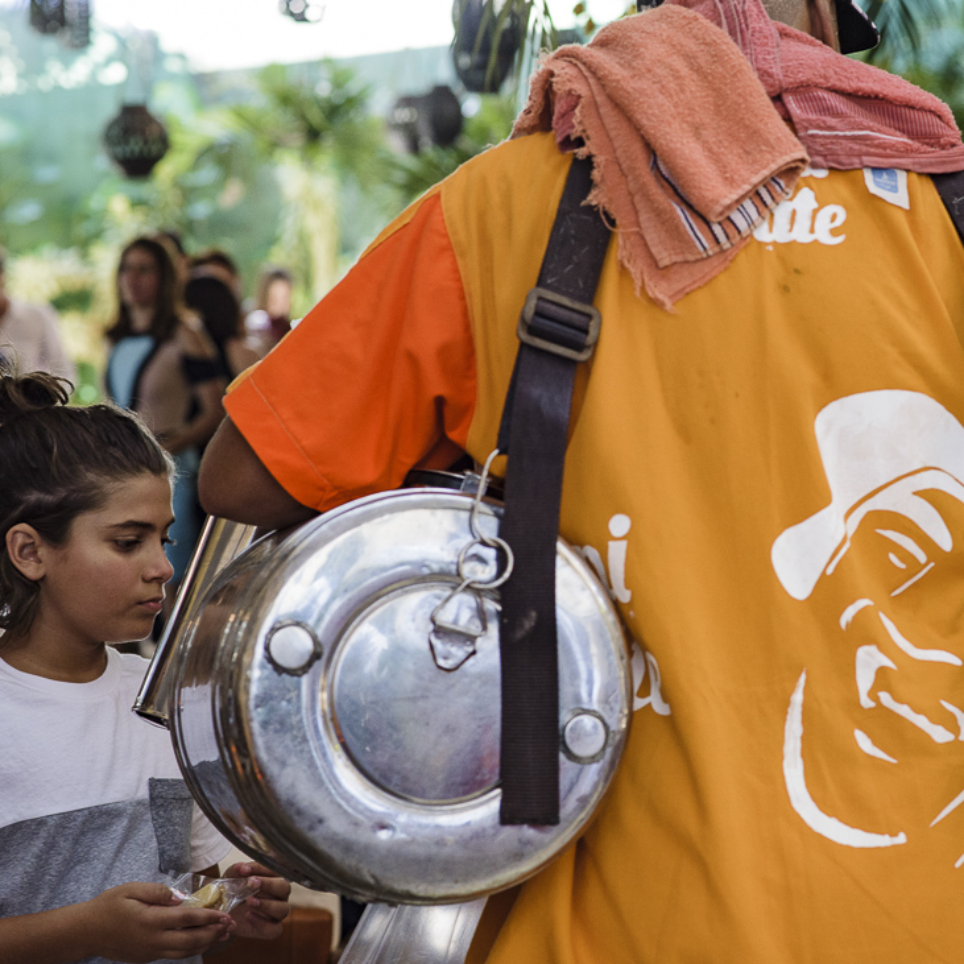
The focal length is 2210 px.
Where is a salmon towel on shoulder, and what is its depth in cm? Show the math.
Position in the image: (719, 124)
Endpoints: (513, 135), (947, 112)
Size in the image = √((947 − 513)² + (135 − 112)²) = 435 px
Real size ≈ 35.4 cm
Depth = focal length × real size / size in the image = 2210 × 35.4 / 435 = 179.8 cm
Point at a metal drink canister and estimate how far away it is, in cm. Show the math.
Position in the image: (384, 700)
Endpoints: (165, 678), (628, 725)
Size in the image = √((628 − 165)² + (725 − 678)²) = 465 px
Real size ≈ 35.1 cm
Depth = focal length × real size / size in the image = 2210 × 35.1 / 465 = 166.8 cm
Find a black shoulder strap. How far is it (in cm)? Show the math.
Position in the image: (541, 500)
Endpoints: (517, 822), (574, 162)
Size in the image = √((574 − 517)² + (822 − 162)²) = 662 px
Real size ≈ 51.2 cm
Depth = focal length × real size / size in the image = 2210 × 51.2 / 662 = 170.9 cm
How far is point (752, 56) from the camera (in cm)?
183.4
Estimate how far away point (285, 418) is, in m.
1.80
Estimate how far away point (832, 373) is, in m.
1.78
